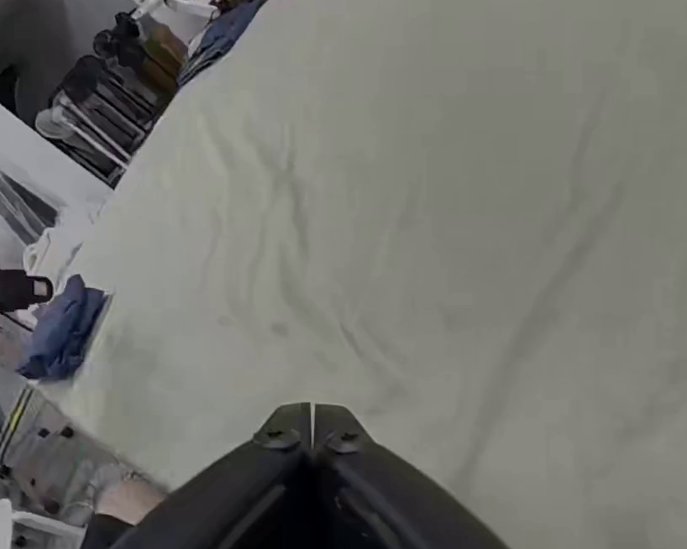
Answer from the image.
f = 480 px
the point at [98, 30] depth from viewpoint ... 4.642 meters
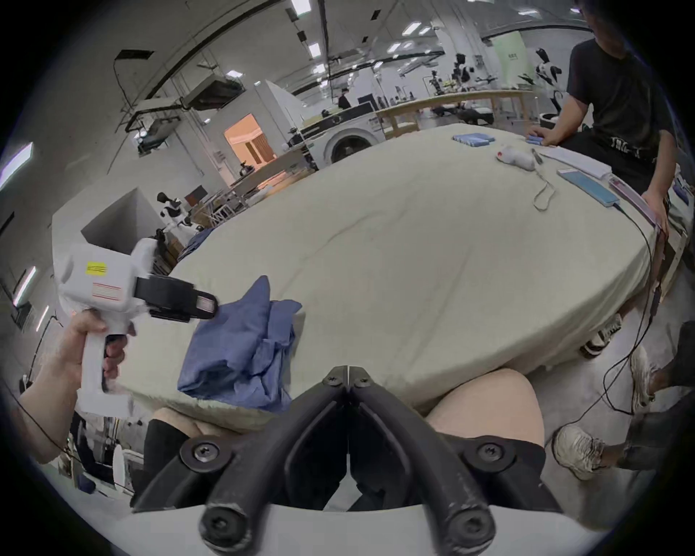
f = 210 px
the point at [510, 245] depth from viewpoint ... 0.214 meters
